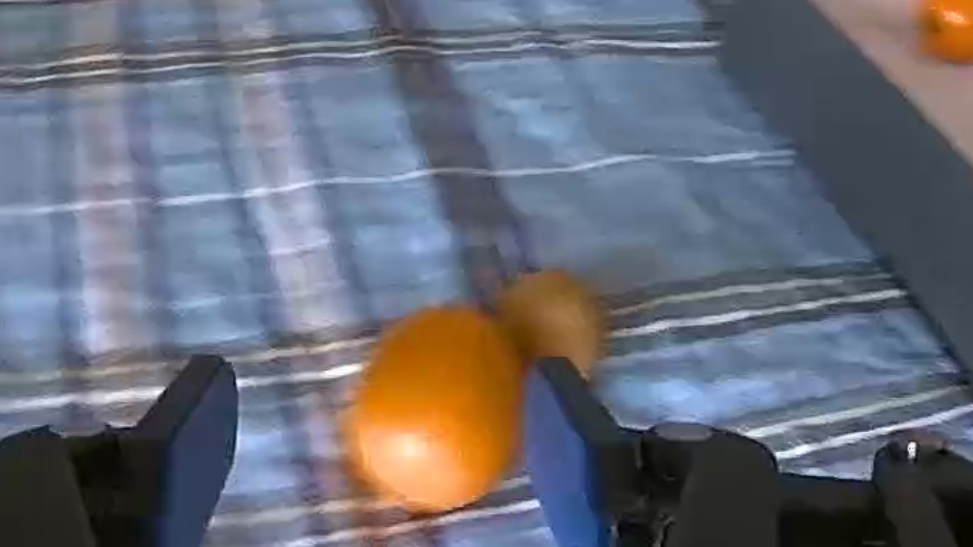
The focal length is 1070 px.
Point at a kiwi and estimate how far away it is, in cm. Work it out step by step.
Pixel: (553, 320)
Edge pixels: (495, 302), (606, 331)
Size in pixels = sqrt((606 - 495)^2 + (331 - 302)^2) = 115 px
Actual size: about 2.3 cm
Distance from the camera = focal length * actual size / size in pixels = 1070 * 2.3 / 115 = 21.4 cm
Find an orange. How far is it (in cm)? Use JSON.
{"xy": [439, 405], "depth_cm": 17.8}
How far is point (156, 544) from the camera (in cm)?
9.8
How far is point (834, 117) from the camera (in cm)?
25.3
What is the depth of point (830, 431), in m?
0.206
